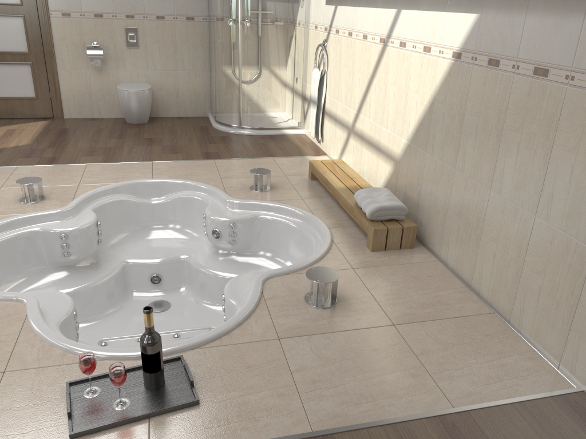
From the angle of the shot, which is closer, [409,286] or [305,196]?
[409,286]

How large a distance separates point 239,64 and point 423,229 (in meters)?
2.80

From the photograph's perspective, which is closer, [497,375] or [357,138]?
[497,375]

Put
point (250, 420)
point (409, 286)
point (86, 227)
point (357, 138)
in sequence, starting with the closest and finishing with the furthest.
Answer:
point (250, 420) → point (409, 286) → point (86, 227) → point (357, 138)

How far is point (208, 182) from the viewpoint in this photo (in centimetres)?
373

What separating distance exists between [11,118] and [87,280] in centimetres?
313

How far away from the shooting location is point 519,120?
2062 mm

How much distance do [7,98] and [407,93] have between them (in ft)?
14.1

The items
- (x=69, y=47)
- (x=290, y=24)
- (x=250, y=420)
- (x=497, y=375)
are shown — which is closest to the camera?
(x=250, y=420)

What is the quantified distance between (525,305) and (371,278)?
71cm

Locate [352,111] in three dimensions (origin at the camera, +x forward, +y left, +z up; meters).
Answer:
(3.87, -0.45, 0.82)

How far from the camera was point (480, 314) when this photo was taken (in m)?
2.26

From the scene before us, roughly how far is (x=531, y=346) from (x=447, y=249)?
0.72 m

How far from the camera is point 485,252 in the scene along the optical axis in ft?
7.69

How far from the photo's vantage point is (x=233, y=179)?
3.82 meters

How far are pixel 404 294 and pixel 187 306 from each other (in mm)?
1576

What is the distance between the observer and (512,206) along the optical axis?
7.02 feet

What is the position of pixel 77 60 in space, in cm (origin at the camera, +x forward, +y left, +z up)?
(524, 222, 164)

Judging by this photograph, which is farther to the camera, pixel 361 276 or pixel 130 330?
pixel 130 330

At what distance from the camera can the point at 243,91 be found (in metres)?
4.96

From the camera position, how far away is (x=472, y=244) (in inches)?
95.9

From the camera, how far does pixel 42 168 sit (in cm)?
388

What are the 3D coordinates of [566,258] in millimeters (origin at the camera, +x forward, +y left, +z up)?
(1864, -1006, -144)
